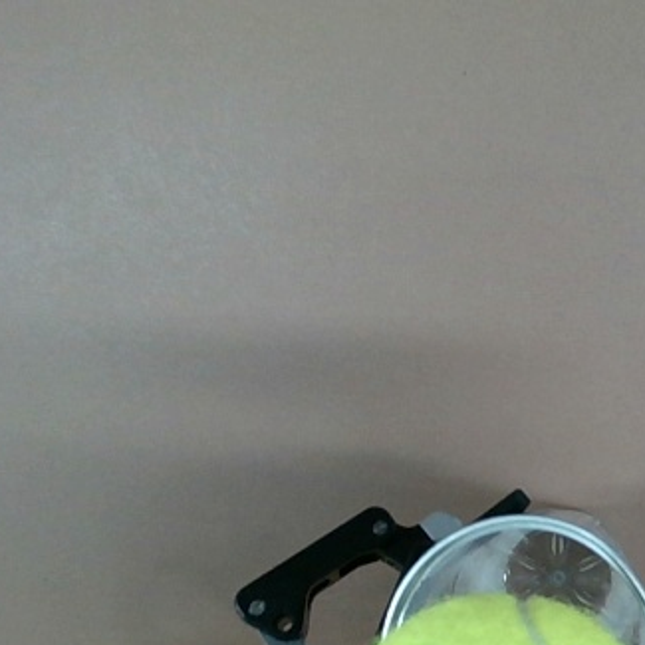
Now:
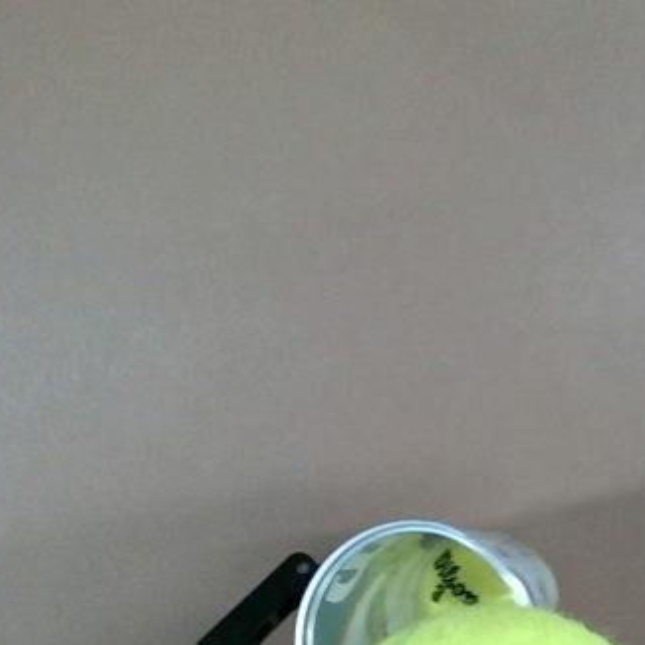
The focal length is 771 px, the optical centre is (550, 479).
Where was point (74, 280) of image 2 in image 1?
[215, 191]
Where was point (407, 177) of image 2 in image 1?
[600, 145]
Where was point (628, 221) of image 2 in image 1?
out of view
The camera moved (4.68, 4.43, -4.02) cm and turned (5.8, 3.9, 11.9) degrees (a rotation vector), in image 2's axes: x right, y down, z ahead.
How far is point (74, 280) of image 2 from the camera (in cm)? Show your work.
Match in image 1: (215, 191)
Lens distortion: small
Corrected for the turn = (215, 191) rotated by (-5.8, -3.9, -11.9) degrees = (116, 348)
Shift in y = 348 - 280 = 68 px
Pixels from centre = 348 - 479 = -131 px
Depth = (focal length * move down - pixels from centre * move ahead) / shift = (771 * 4.43 - (-131) * (-4.02)) / 68 = (3415.53 - 526.62) / 68 = 2888.91 / 68 = 42.5 cm
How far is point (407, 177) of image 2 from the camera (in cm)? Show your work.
Match in image 1: (600, 145)
Lens distortion: small
Corrected for the turn = (600, 145) rotated by (-5.8, -3.9, -11.9) degrees = (487, 236)
Shift in x = 487 - 407 = 80 px
Pixels from centre = 487 - 550 = -63 px
Depth = (focal length * move right - pixels from centre * move ahead) / shift = (771 * 4.68 - (-63) * (-4.02)) / 80 = (3608.28 - 253.26) / 80 = 3355.02 / 80 = 41.9 cm
